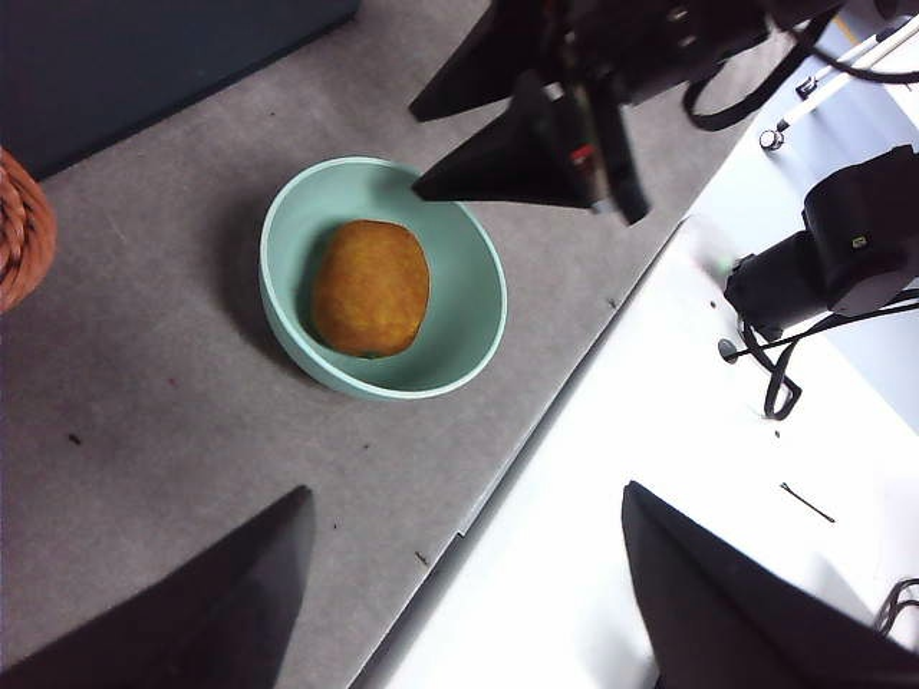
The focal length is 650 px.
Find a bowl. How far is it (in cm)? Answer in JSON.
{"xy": [339, 190], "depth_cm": 32.3}
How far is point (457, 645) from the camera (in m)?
0.31
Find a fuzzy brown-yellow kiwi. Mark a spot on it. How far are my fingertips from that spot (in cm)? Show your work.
Where the fingertips would meet: at (475, 501), depth ≈ 12.3 cm
Fuzzy brown-yellow kiwi: at (371, 286), depth ≈ 30.5 cm
Ahead = object depth − fingertip depth = 30.5 − 12.3 = 18.2 cm
Right of the fingertips ≈ -4.8 cm
Down from the fingertips ≈ -5.7 cm
Distance = √(ahead² + right² + down²) = √(18.2² + (-4.8)² + (-5.7)²) = 19.7 cm
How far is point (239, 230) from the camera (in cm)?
32.7
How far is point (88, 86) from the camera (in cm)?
30.9
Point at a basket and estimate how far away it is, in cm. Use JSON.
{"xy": [26, 216], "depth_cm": 22.2}
